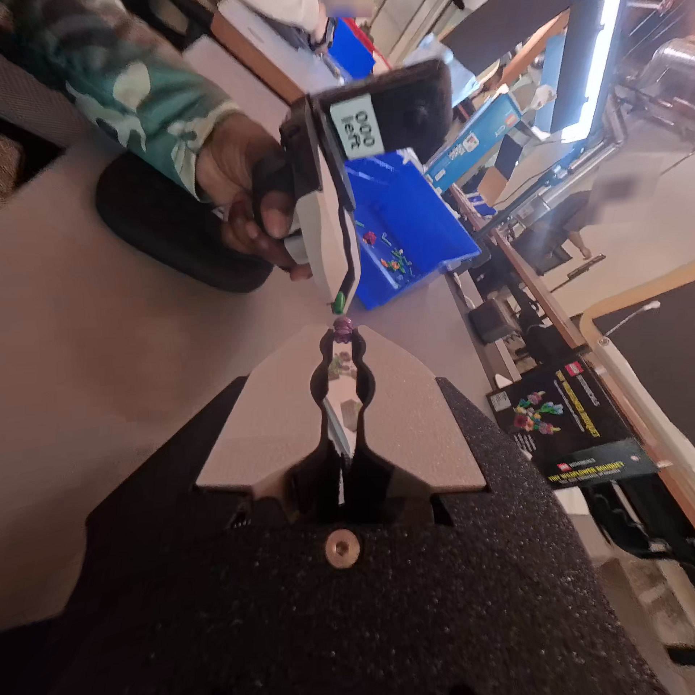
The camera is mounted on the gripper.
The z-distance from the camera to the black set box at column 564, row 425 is 368 millimeters.
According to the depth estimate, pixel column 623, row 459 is 332 millimeters from the camera.
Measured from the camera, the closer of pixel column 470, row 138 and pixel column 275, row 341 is pixel column 275, row 341.
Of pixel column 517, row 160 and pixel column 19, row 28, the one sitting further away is pixel column 517, row 160.
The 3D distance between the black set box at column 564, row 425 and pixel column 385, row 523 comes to 300 millimeters.
